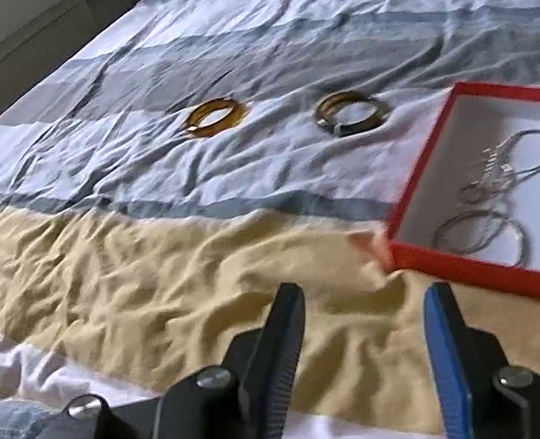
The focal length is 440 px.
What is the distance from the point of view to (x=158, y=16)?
1031mm

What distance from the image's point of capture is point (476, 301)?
0.265 metres

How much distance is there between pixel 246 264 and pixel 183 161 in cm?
19.6

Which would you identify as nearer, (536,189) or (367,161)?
(536,189)

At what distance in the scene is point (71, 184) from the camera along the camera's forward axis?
0.544 meters

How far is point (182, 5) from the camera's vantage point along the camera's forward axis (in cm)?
104.3

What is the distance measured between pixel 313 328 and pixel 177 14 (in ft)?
3.047

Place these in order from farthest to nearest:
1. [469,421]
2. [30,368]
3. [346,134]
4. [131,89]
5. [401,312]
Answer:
1. [131,89]
2. [346,134]
3. [30,368]
4. [401,312]
5. [469,421]

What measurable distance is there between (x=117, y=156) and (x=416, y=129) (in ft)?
1.238

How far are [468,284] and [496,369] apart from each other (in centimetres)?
21.7

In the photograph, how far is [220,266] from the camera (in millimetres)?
363

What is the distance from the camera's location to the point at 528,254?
280 millimetres

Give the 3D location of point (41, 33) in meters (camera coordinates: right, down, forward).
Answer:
(-0.959, -0.698, 1.484)

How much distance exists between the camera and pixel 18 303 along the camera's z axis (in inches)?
16.49

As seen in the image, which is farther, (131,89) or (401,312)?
(131,89)

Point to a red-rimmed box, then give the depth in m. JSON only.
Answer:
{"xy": [520, 275], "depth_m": 0.243}

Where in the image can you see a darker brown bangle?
[352, 112]

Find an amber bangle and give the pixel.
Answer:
(215,118)

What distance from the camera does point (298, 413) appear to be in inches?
9.95

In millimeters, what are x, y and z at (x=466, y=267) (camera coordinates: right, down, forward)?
(127, 34, 265)

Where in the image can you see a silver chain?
(516, 156)
